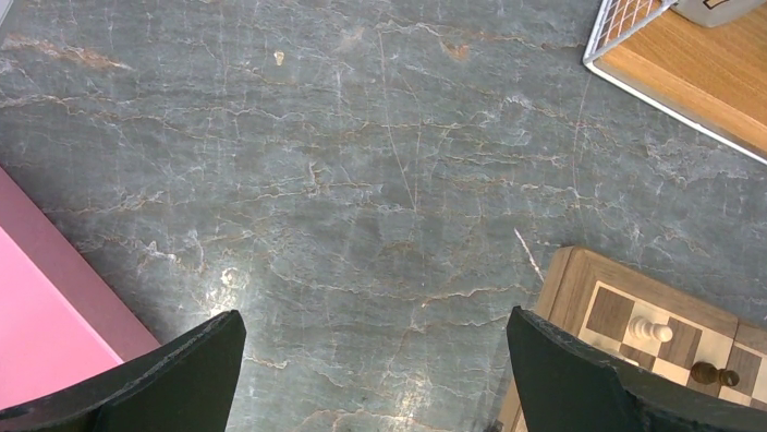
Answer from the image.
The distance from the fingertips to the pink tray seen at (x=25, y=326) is 24 centimetres.
